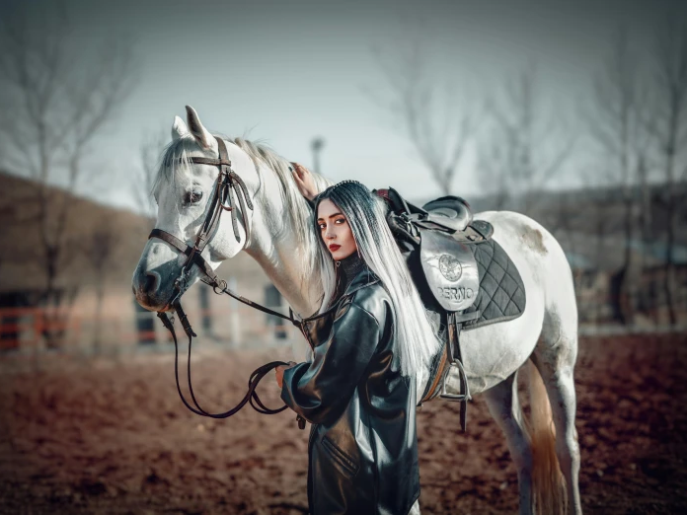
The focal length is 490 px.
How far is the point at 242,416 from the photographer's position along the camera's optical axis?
6.46m

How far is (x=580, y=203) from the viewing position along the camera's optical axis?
24199 mm

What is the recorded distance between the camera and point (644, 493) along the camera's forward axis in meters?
3.60

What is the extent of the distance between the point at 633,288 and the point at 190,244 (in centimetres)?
2024

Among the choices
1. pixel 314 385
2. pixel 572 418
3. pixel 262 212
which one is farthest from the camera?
pixel 572 418

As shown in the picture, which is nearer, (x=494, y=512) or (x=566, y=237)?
(x=494, y=512)

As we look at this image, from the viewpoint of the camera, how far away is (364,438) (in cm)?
152

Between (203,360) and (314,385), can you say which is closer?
(314,385)

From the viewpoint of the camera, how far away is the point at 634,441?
4.64 m

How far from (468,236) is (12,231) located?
21.7 metres

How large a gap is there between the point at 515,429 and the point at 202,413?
1.93 meters

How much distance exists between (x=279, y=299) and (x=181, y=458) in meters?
9.18

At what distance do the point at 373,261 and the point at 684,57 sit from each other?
1985 cm

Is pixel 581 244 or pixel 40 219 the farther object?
pixel 581 244

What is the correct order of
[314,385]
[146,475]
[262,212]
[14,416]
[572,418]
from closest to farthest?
1. [314,385]
2. [262,212]
3. [572,418]
4. [146,475]
5. [14,416]

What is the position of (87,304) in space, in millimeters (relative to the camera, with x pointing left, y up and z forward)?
(9195, -1681, 17360)

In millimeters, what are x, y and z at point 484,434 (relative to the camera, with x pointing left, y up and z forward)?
(-1488, -1876, 5188)

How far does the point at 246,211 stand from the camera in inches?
83.0

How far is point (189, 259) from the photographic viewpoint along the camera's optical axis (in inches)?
78.5

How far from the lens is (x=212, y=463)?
4820 millimetres

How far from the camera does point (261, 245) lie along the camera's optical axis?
219 centimetres

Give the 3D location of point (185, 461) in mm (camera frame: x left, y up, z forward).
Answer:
(1594, -2049, 4878)

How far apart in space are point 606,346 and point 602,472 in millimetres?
7611
